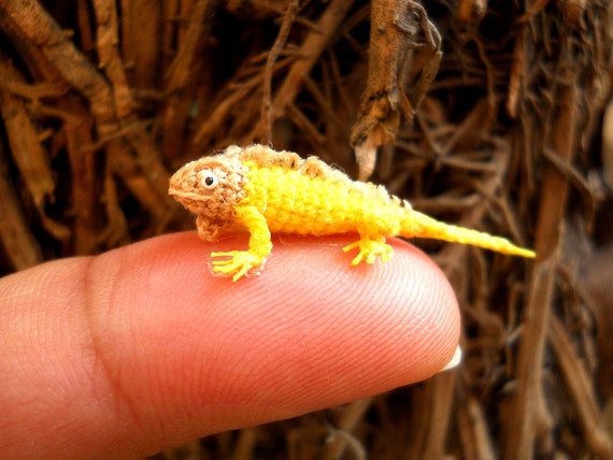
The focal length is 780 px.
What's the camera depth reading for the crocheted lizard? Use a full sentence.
Relative to the camera, the crocheted lizard sits at a depth of 2 inches.

